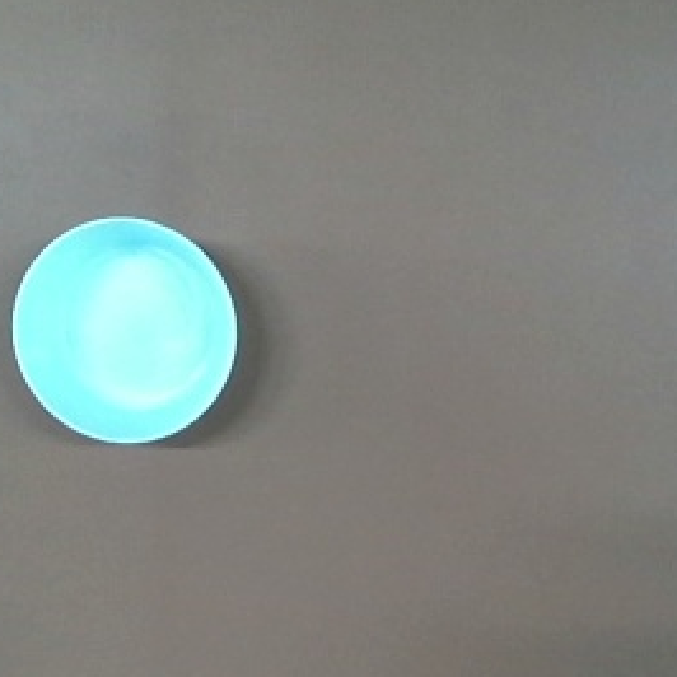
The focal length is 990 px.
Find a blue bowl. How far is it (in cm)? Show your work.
Location: (125, 329)
Edges: (124, 217), (124, 444)
Size in pixels = 444 - 217 = 227 px
True size ≈ 12.4 cm
Depth = focal length × true size / size in pixels = 990 × 12.4 / 227 = 54.1 cm
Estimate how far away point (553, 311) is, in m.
0.558
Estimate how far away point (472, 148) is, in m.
0.545
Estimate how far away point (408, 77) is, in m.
0.540
